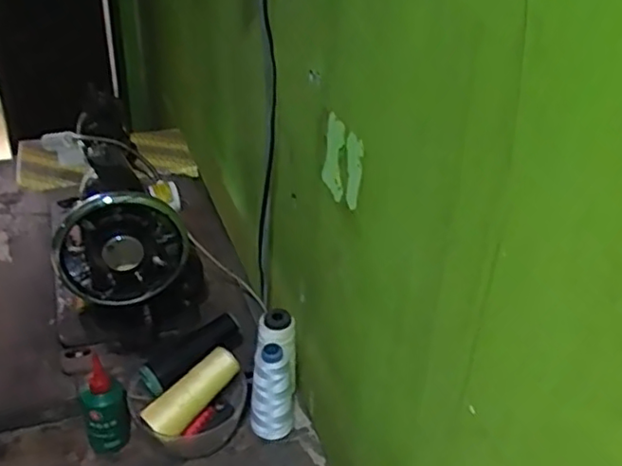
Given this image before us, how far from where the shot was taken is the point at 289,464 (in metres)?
0.685

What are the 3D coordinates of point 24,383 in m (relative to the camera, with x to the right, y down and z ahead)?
(-0.326, 0.171, 0.742)

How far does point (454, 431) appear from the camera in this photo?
0.512m

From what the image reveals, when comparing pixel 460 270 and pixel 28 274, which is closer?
pixel 460 270

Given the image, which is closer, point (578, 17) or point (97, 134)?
point (578, 17)

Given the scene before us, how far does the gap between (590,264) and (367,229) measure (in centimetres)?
31.0

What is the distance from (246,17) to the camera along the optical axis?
2.773 ft

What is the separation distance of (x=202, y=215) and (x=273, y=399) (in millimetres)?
508

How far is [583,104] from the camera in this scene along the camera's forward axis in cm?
31.9

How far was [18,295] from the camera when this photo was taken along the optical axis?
32.91 inches

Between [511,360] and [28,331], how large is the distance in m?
0.604

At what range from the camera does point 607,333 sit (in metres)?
0.334

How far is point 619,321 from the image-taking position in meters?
0.323

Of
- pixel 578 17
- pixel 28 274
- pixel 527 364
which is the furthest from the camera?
pixel 28 274

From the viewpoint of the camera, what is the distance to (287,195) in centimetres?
83.4

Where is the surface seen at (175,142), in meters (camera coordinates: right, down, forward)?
(-0.261, -0.175, 1.261)

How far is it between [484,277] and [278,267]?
0.502 m

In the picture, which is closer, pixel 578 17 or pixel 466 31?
pixel 578 17

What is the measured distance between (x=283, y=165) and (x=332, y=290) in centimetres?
16.5

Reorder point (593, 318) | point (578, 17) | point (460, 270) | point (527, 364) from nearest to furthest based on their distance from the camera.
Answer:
point (578, 17) → point (593, 318) → point (527, 364) → point (460, 270)

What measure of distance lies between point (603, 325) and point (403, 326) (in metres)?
0.249

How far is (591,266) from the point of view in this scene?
339 mm

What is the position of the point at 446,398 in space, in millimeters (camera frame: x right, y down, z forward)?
(106, 130, 511)
